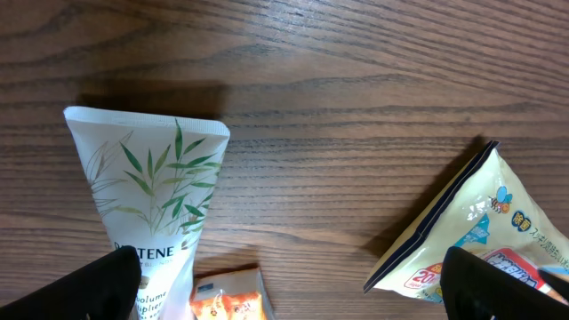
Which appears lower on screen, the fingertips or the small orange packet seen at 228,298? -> The small orange packet seen at 228,298.
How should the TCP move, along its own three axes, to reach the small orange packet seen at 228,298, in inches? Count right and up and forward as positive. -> -1.6, -4.1, 2.7
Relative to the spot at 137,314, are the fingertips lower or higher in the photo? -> Higher.
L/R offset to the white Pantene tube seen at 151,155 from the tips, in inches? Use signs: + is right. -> -2.5
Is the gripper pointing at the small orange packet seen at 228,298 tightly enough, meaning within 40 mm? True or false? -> False.
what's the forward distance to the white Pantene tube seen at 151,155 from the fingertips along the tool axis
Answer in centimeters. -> 5.7
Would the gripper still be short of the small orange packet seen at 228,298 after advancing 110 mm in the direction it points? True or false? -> False.
